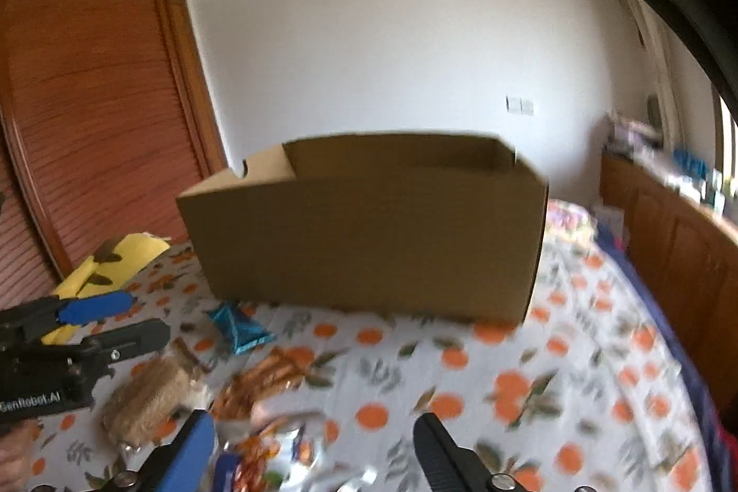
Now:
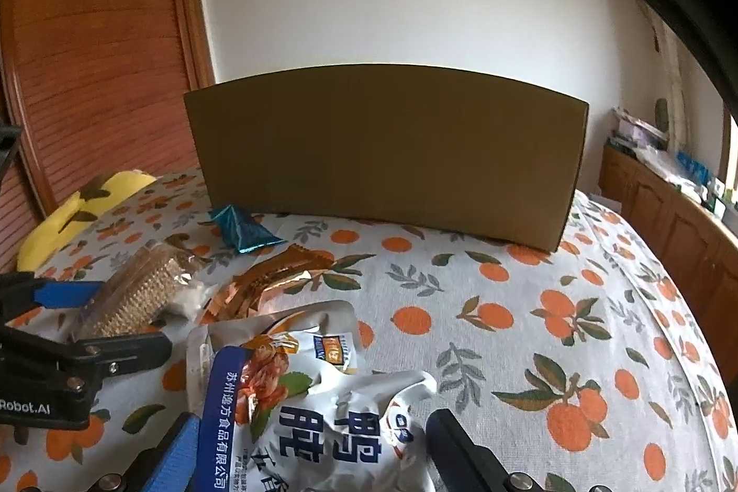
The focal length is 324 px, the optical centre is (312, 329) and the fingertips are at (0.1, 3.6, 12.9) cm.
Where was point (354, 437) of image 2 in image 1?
out of view
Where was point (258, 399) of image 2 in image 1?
[248, 490]
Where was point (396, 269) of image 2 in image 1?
[365, 365]
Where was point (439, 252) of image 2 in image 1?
[407, 341]
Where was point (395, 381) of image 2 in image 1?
[344, 475]
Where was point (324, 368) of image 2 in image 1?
[294, 468]
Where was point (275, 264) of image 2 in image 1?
[262, 373]
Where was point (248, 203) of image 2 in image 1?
[243, 295]
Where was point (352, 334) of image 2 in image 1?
[321, 437]
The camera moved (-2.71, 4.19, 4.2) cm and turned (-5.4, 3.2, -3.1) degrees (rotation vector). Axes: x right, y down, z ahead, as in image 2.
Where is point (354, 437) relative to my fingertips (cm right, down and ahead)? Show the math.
In image 1: out of view, so can't triangulate
Depth ≈ 9.9 cm
Right of the camera ≈ 1.4 cm
Down from the camera ≈ 3.5 cm
Offset = (right, down, depth) - fingertips = (1.4, 3.5, 9.9) - (0.1, 3.6, 12.9) = (1.3, -0.1, -3.0) cm
Between the fingers? maybe
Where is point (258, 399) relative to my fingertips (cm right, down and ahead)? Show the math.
In image 1: (248, 490)
Lens distortion: too large to triangulate
Depth ≈ 11.5 cm
Right of the camera = (x - centre x) · depth / focal length = (258 - 312) · 11.5 / 324 = -1.9 cm
Down from the camera = (y - centre y) · depth / focal length = (399 - 329) · 11.5 / 324 = 2.5 cm
Offset = (right, down, depth) - fingertips = (-1.9, 2.5, 11.5) - (0.1, 3.6, 12.9) = (-2.0, -1.1, -1.4) cm
Between the fingers? maybe
